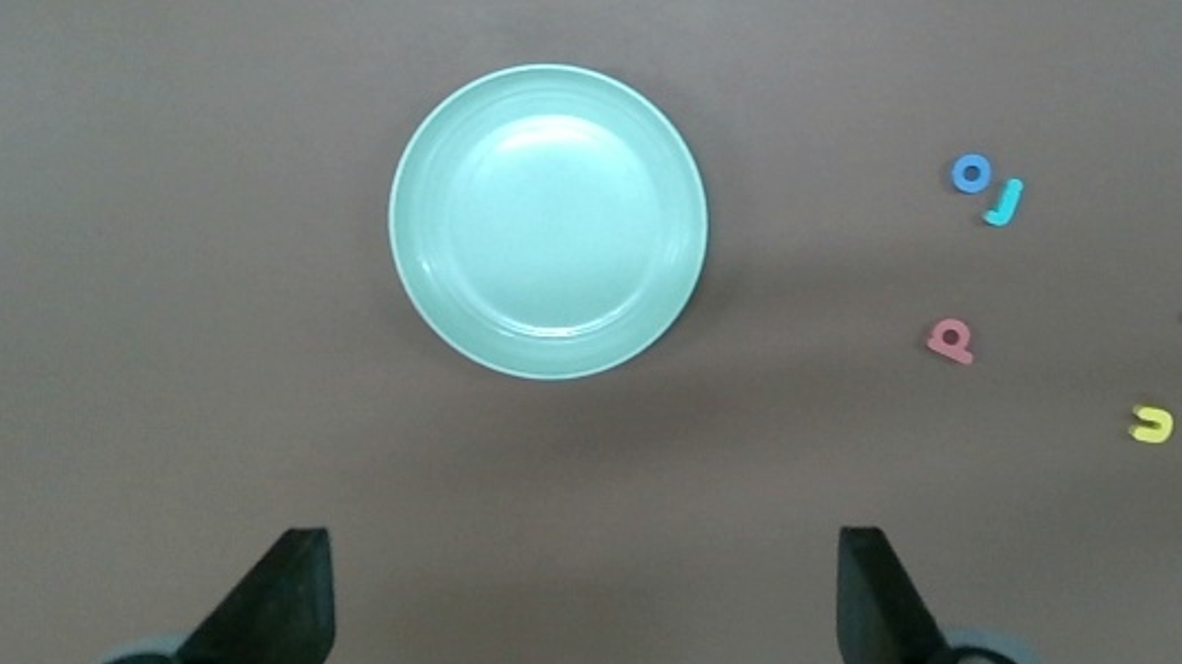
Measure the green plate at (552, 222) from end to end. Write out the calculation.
Actual size ≈ 19.9 cm
Edges: (388, 222), (709, 222)
Size in the image = 709 - 388 = 321 px
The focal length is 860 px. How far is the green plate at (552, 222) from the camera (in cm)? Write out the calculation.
Distance = focal length · actual size / size in the image = 860 · 19.9 / 321 = 53.3 cm
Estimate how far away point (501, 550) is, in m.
0.582
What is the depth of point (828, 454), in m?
0.576
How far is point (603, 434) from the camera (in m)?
0.574
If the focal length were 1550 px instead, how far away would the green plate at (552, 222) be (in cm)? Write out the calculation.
Distance = focal length · actual size / size in the image = 1550 · 19.9 / 321 = 96.1 cm
